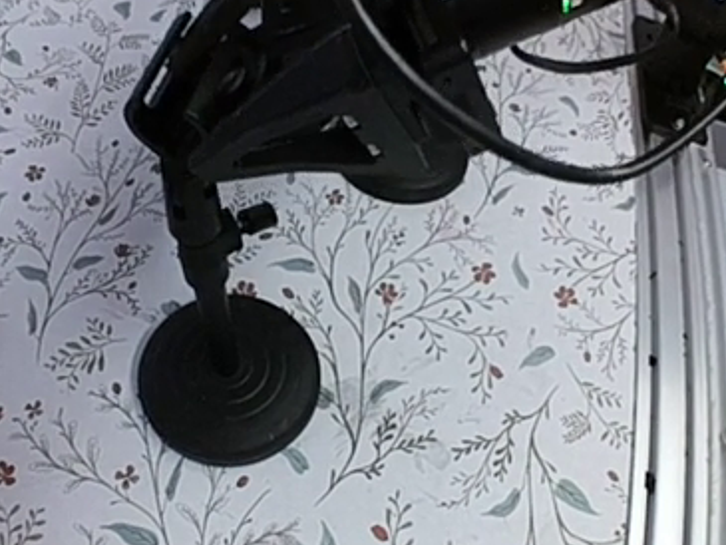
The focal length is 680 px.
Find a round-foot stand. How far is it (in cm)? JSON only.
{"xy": [221, 420], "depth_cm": 37.6}
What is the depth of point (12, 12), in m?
0.57
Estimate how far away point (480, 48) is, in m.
0.21
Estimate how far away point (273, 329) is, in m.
0.42
